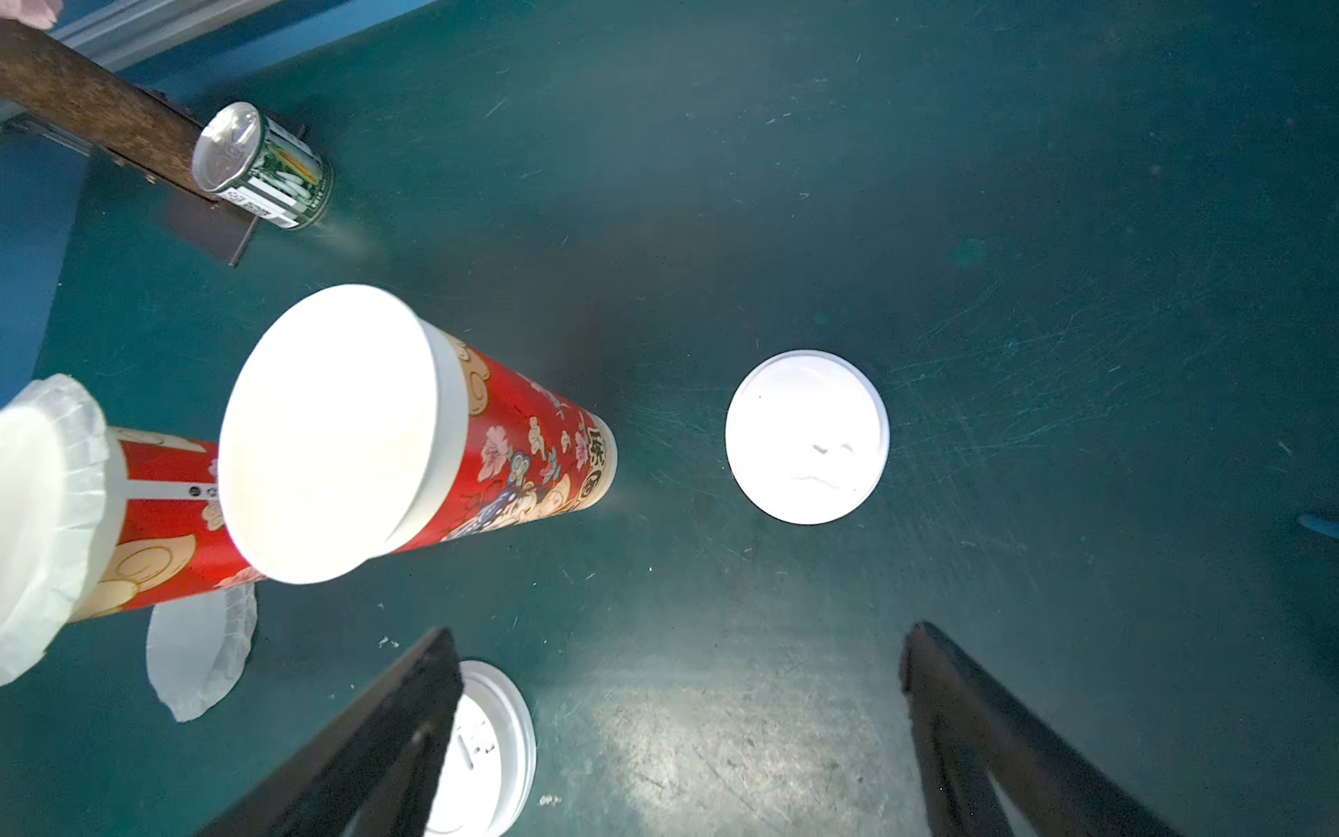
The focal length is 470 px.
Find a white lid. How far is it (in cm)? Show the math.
Pixel: (806, 420)
Endpoints: (725, 436), (888, 436)
Size in pixels = 888 - 725 = 163 px
Physical size ~ 8.8 cm
Distance from the camera = focal length * physical size / size in pixels = 470 * 8.8 / 163 = 25.4 cm
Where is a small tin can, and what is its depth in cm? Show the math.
Pixel: (253, 164)
Endpoints: (244, 208), (283, 128)
Size in pixels = sqrt((283 - 244)**2 + (208 - 128)**2) = 89 px
Physical size ~ 7.1 cm
Distance from the camera = focal length * physical size / size in pixels = 470 * 7.1 / 89 = 37.5 cm
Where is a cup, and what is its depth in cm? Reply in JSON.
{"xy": [388, 443], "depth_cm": 14.4}
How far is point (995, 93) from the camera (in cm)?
28.6
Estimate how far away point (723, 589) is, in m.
0.270
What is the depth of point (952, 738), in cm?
8.2
